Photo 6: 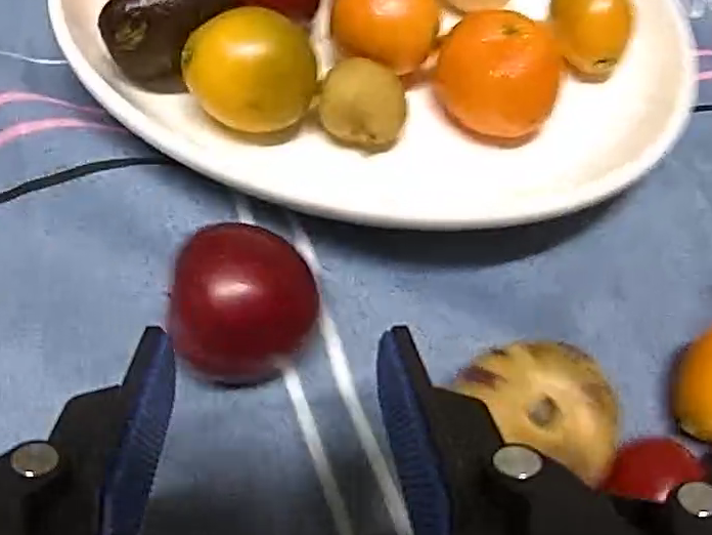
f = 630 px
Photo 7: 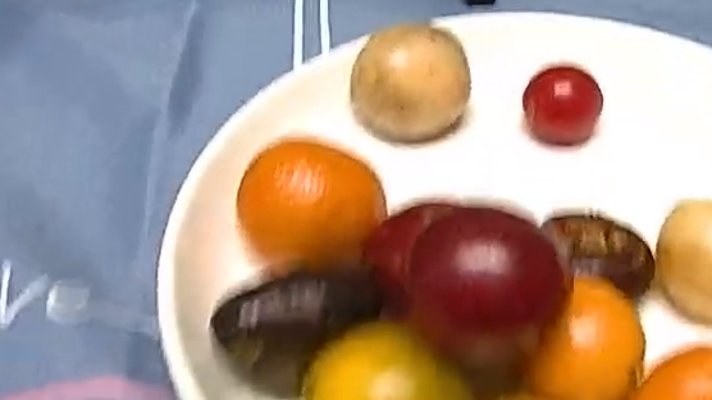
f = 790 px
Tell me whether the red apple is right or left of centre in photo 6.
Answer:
left
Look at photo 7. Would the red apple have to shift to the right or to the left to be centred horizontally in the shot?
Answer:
left
